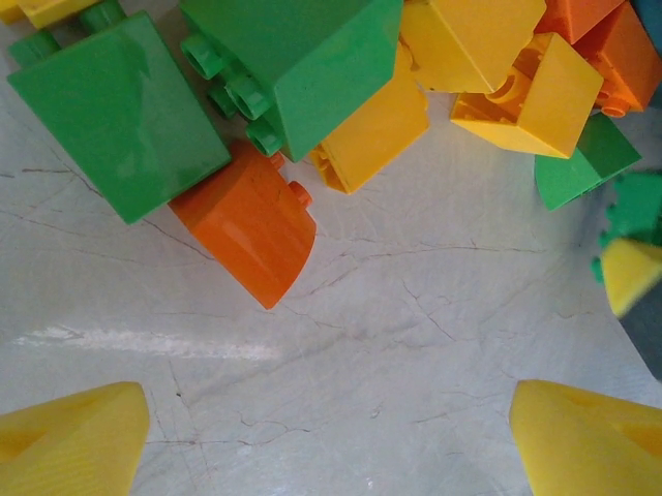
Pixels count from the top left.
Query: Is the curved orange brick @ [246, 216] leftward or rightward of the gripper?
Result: Left.
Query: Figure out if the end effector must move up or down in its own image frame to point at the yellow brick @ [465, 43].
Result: Up.
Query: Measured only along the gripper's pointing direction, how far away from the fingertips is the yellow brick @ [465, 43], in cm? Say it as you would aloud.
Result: Six centimetres.
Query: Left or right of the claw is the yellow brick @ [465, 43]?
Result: Right.
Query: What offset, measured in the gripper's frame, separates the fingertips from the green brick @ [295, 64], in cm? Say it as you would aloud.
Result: One centimetre to the left, seven centimetres up, two centimetres forward.
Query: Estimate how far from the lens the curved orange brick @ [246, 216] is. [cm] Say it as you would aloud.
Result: Ten centimetres.
